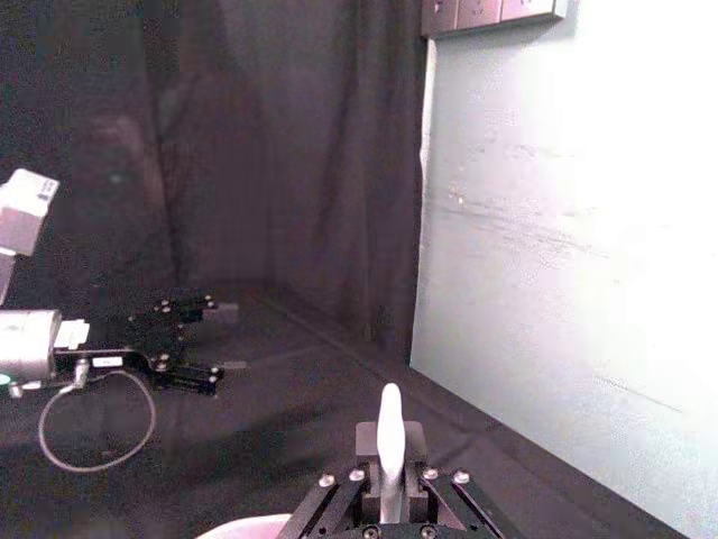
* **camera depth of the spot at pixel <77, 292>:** 77.3 cm
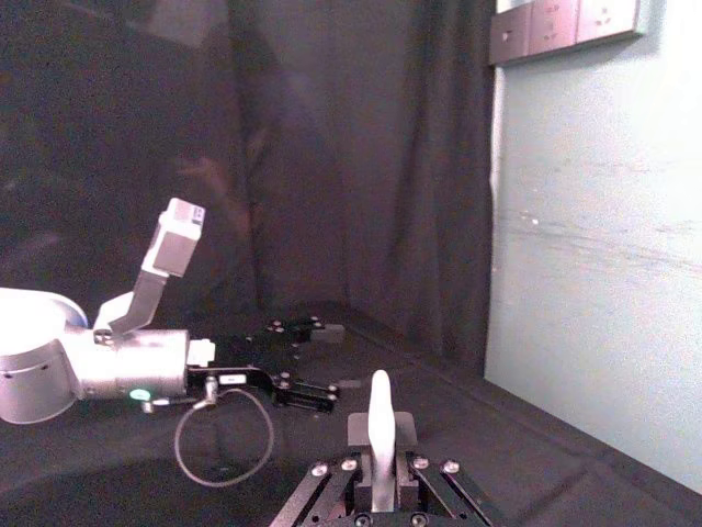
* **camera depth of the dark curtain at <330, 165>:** 85.9 cm
